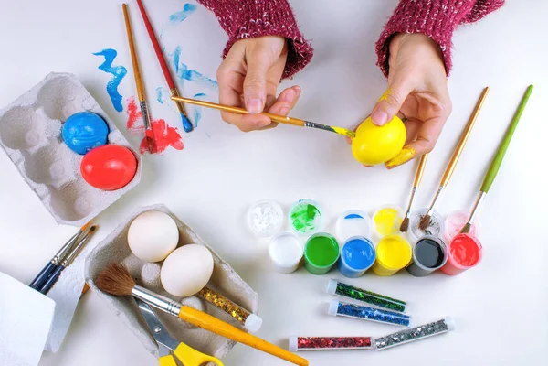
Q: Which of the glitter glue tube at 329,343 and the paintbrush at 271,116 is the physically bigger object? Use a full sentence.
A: Comparing the glitter glue tube at 329,343 with the paintbrush at 271,116 by longest dimension, the larger is the paintbrush.
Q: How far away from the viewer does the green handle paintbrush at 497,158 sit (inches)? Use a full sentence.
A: Relative to the camera, the green handle paintbrush at 497,158 sits at a depth of 26 inches.
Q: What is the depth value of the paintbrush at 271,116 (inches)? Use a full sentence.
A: The paintbrush at 271,116 is at a depth of 24 inches.
